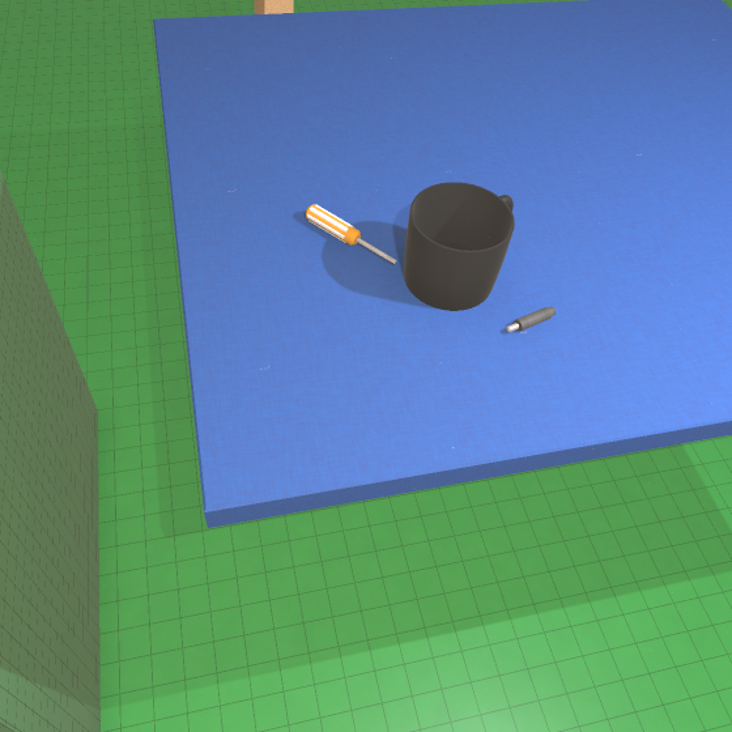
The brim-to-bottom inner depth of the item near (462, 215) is 0.068 m.
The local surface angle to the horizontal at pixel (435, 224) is 87°.
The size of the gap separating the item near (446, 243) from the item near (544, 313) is 0.035 m.
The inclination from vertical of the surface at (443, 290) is 3°.
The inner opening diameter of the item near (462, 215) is 0.086 m.
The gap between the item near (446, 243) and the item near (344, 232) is 0.007 m.
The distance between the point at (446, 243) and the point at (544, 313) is 0.119 m.
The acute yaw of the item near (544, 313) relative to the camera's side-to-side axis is 30°.
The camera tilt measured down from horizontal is 52°.
